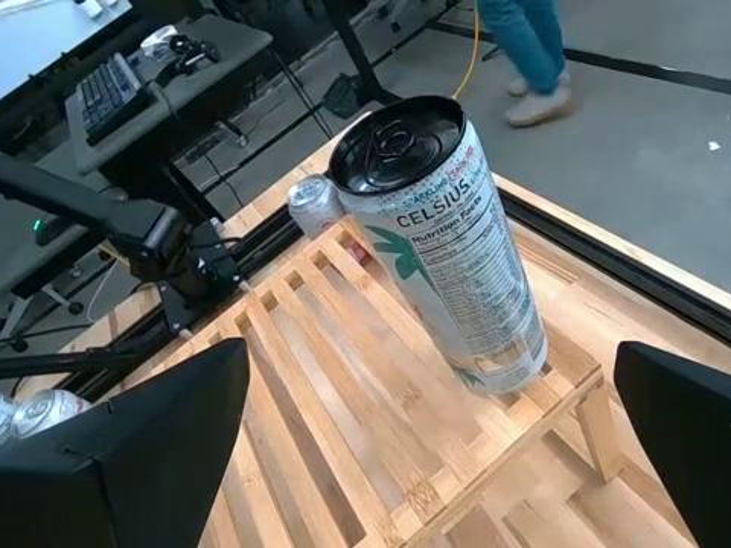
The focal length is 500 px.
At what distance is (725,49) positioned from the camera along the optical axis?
183.7cm

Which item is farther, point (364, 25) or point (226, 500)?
point (364, 25)

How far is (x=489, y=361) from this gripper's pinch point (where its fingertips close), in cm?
14.7

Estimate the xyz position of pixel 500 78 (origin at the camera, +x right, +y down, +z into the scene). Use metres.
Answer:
(0.670, -0.971, 2.397)

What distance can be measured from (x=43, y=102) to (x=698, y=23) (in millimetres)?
3369

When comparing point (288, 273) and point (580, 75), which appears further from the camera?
point (580, 75)

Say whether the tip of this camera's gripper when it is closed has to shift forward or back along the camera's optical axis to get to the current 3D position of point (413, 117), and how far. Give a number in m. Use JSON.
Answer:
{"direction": "forward", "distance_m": 0.081}

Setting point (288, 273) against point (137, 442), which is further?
point (288, 273)

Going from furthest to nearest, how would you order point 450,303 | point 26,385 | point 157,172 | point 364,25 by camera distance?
point 364,25
point 157,172
point 26,385
point 450,303

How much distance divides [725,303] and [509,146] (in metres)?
1.771

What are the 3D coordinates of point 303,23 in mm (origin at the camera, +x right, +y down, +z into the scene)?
(-421, -1730, 3417)

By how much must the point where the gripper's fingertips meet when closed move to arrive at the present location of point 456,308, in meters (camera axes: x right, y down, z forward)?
(0.022, -0.003, 0.105)

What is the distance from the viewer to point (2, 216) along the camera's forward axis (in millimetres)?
1269

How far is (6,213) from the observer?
126.9 cm

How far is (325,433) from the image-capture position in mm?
308

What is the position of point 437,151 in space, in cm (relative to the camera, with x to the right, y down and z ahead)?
(2.5, -4.3, 17.1)

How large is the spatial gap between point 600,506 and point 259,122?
3337 mm

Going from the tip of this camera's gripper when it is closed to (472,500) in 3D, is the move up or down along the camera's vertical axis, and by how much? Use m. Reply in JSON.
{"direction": "down", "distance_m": 0.100}

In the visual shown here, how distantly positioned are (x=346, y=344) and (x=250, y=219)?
0.564 m

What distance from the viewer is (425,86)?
266.6cm

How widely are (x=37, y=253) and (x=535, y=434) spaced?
1073mm

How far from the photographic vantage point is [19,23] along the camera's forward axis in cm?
264.1

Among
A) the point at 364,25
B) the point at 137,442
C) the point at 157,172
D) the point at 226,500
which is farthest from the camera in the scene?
the point at 364,25

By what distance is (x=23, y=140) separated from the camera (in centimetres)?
293.9

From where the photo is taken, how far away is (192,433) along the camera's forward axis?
0.271 feet

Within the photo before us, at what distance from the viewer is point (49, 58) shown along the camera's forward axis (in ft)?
9.094

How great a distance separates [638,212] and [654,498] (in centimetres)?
143.0
